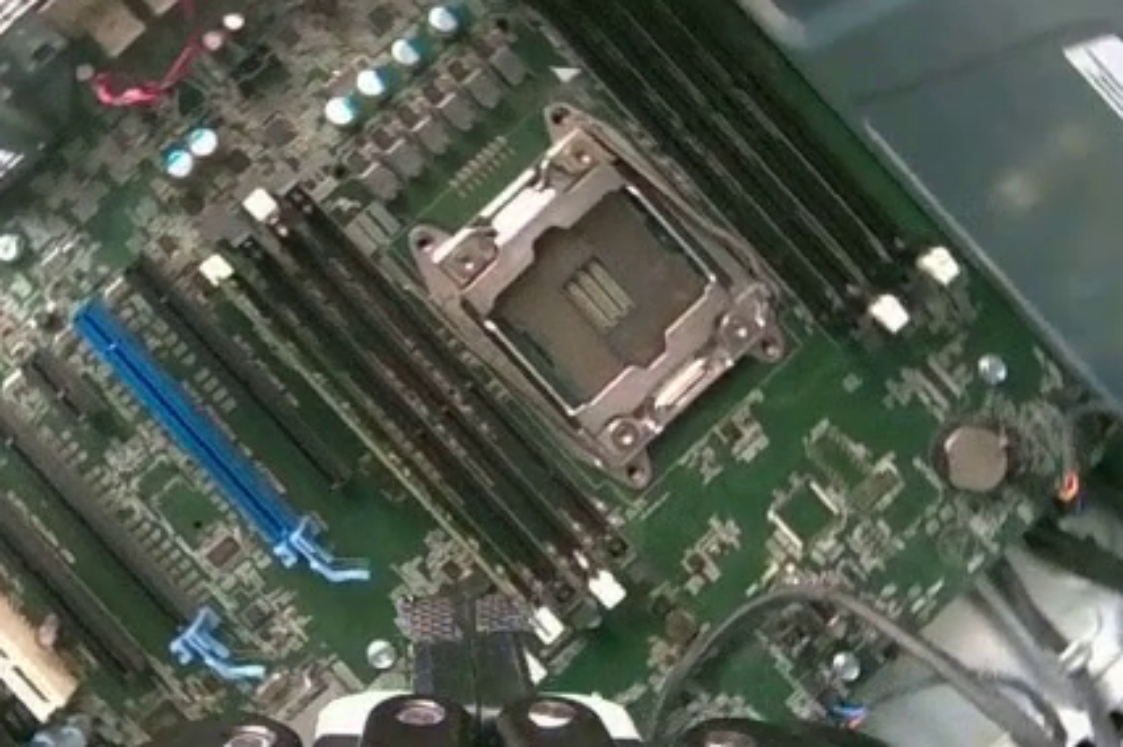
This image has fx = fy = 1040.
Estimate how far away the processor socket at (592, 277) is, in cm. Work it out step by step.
Actual span ≈ 8.4 cm
Opposite edges: (508, 188), (701, 393)
Span in pixels = √((701 - 508)² + (393 - 188)²) = 282 px
Distance from the camera = focal length × actual span / span in pixels = 1040 × 8.4 / 282 = 31.0 cm
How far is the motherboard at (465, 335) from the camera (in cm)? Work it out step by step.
Actual span ≈ 31.0 cm
Opposite edges: (1, 733), (787, 61)
Span in pixels = √((787 - 1)² + (733 - 61)²) = 1034 px
Distance from the camera = focal length × actual span / span in pixels = 1040 × 31.0 / 1034 = 31.2 cm
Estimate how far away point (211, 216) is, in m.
0.308
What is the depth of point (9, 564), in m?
0.307
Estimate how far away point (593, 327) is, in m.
0.310
